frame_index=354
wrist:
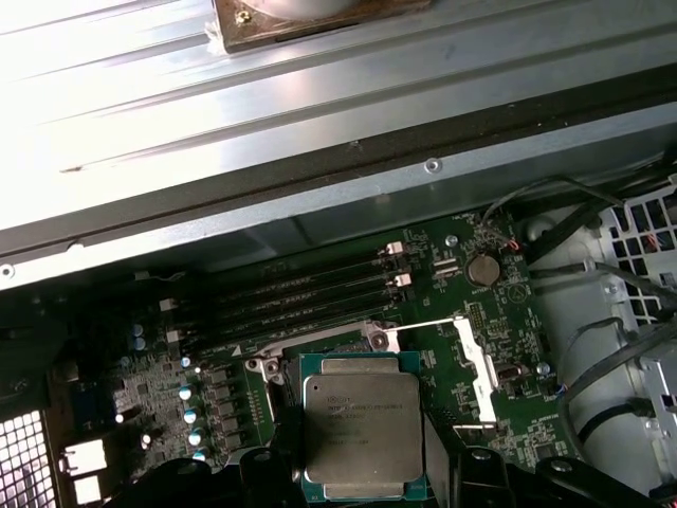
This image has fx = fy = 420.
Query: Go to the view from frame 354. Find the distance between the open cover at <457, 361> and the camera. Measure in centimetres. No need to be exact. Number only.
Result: 27
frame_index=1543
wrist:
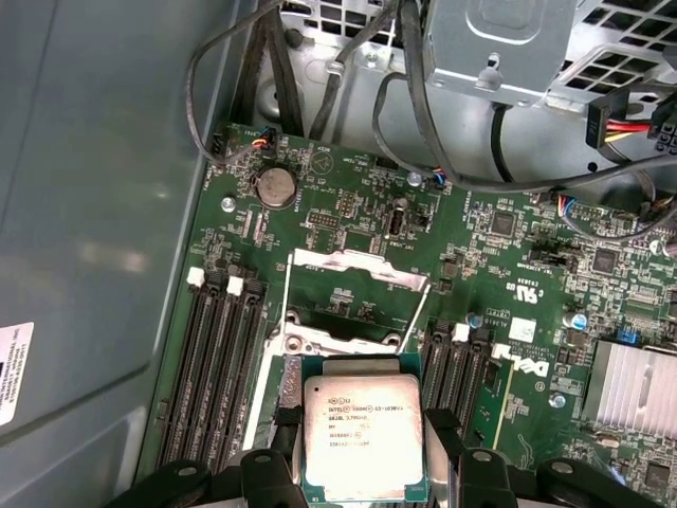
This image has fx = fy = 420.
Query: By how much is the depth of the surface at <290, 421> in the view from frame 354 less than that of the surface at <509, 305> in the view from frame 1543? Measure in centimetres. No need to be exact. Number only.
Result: 8
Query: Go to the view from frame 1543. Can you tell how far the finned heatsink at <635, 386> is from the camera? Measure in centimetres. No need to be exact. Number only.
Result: 21
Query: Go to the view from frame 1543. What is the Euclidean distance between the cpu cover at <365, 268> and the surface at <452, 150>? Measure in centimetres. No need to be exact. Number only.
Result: 9
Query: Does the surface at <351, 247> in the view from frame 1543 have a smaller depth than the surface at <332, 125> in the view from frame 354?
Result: Yes
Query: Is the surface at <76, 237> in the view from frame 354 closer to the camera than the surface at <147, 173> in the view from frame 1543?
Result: Yes
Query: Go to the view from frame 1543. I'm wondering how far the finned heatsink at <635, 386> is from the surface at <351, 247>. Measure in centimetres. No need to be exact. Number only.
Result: 16
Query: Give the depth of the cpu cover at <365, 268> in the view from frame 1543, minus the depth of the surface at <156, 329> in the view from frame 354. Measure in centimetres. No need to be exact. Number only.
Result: -5
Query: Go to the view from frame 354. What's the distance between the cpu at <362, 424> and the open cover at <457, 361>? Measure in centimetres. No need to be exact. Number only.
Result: 14
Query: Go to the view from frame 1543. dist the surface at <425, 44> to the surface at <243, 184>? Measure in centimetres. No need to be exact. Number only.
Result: 12
